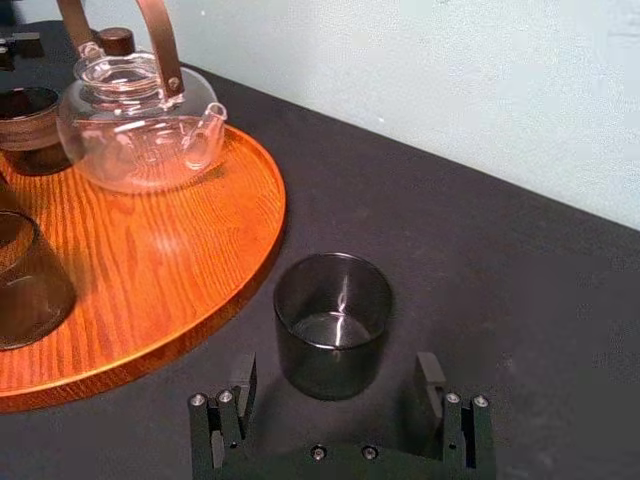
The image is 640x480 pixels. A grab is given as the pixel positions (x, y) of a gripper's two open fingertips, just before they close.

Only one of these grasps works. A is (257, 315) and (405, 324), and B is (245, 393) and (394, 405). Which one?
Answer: A

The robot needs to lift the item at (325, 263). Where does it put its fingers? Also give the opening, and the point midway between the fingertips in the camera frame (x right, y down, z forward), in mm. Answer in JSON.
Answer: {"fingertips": [[258, 318], [404, 333]], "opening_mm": 87, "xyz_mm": [5, 48, 236]}

